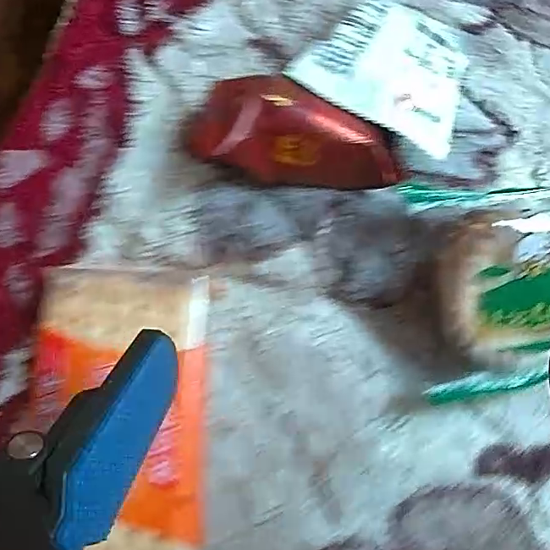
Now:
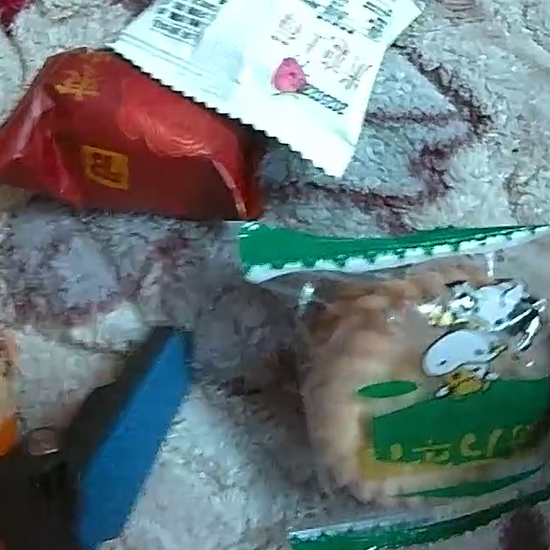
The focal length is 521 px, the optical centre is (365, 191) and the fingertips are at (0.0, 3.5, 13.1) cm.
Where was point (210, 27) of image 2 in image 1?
[353, 66]
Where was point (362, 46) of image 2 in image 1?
[444, 83]
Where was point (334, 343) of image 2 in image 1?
[461, 244]
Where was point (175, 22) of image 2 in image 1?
[327, 62]
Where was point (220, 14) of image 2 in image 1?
[358, 59]
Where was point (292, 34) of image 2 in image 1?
[403, 74]
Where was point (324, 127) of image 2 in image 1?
[430, 132]
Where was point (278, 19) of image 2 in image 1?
[394, 64]
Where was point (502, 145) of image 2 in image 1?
[527, 149]
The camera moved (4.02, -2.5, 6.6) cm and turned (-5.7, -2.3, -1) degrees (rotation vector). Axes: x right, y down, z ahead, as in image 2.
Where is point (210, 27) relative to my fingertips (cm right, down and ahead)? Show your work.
Match in image 1: (353, 66)
Lens distortion: large, but it mostly cancels out here
Without the rotation = (353, 66) rotated by (5.7, 2.3, 1) degrees = (377, 10)
Shift in x = 377 - 210 = 167 px
Pixels from centre = 377 - 365 = 12 px
Depth = (focal length * move right - pixels from centre * move ahead) / shift = (521 * 4.02 - 12 * 6.6) / 167 = (2094.42 - 79.2) / 167 = 2015.22 / 167 = 12.1 cm
Right of the camera ≈ -3.8 cm
Down from the camera ≈ -4.1 cm
Offset = (right, down, depth) - fingertips = (-3.8, -4.1, 12.1) - (0.0, 3.5, 13.1) = (-3.8, -7.6, -1.0) cm
If I closed now, would that point be between the fingertips? no
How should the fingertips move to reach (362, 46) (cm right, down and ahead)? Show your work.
Match in image 1: (444, 83)
Lens distortion: small
Without the rotation = (444, 83) rotated by (5.7, 2.3, 1) degrees = (470, 28)
Shift in x = 470 - 362 = 108 px
Pixels from centre = 470 - 365 = 105 px
Depth = (focal length * move right - pixels from centre * move ahead) / shift = (521 * 4.02 - 105 * 6.6) / 108 = (2094.42 - 693) / 108 = 1401.42 / 108 = 13.0 cm
Right of the camera = (x - centre x) * depth / focal length = (362 - 365) * 13.0 / 521 = -0.1 cm
Down from the camera = (y - centre y) * depth / focal length = (46 - 191) * 13.0 / 521 = -3.6 cm
Offset = (right, down, depth) - fingertips = (-0.1, -3.6, 13.0) - (0.0, 3.5, 13.1) = (-0.1, -7.1, -0.1) cm
If I closed now, would that point be between the fingertips? no
